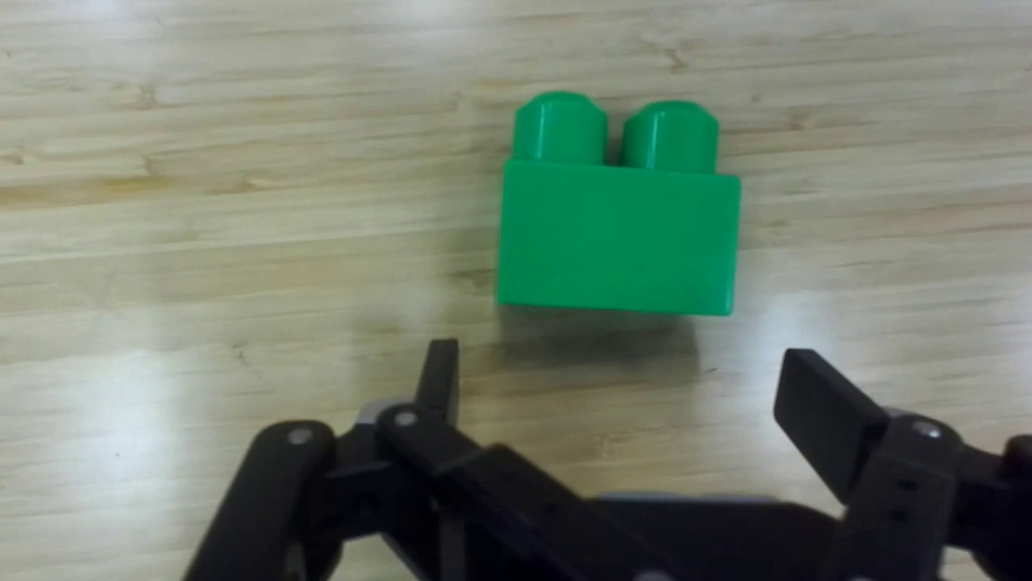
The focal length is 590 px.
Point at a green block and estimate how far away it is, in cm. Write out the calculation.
Location: (617, 231)
Endpoints: (503, 196), (739, 211)
Size in the image = sqrt((739 - 503)^2 + (211 - 196)^2) = 236 px
Real size ≈ 6.3 cm
Depth = focal length * real size / size in the image = 590 * 6.3 / 236 = 15.8 cm
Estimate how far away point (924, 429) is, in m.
0.116
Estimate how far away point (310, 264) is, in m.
0.182
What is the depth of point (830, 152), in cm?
18.9
